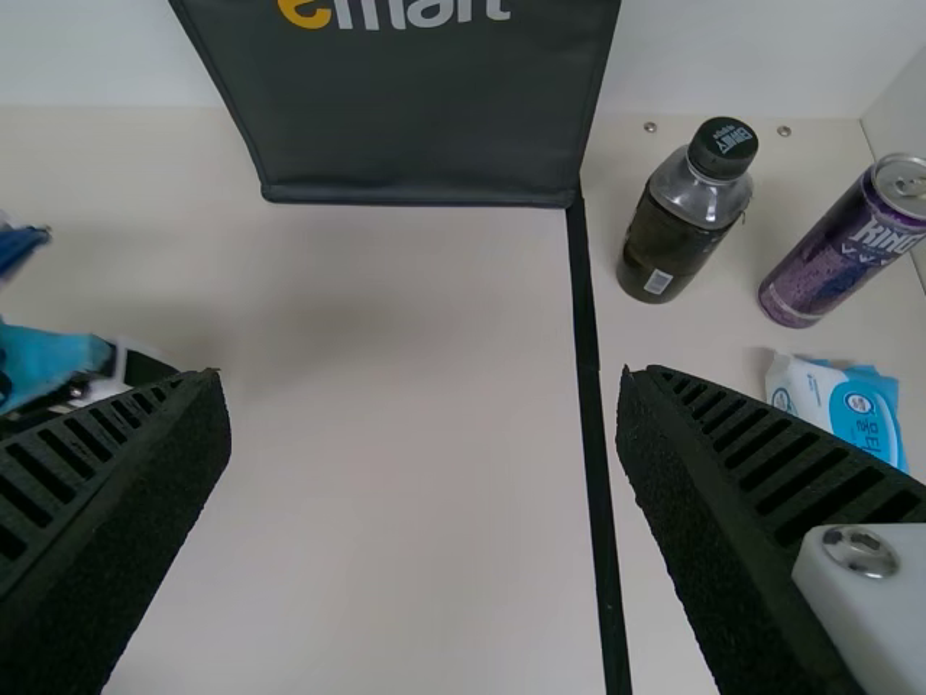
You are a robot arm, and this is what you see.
The estimated depth of the white-blue packet from the camera is 40.4 cm.
The dark bottle has a width of 6.9 cm.
The distance of the purple can near (852, 239) from the white-blue packet near (838, 406) is about 11.8 cm.
